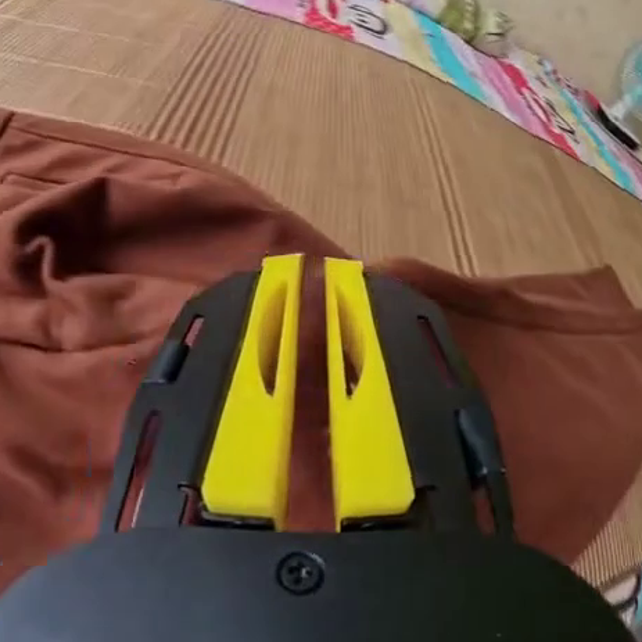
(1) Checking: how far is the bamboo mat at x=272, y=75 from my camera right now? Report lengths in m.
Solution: 0.513
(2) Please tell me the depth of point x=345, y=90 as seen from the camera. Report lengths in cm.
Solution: 56.0
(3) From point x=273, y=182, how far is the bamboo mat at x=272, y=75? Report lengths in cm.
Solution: 24.2
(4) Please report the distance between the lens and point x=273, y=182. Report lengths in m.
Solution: 0.408
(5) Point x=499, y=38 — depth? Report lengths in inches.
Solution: 42.1
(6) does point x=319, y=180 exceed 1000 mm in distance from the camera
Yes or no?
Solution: No
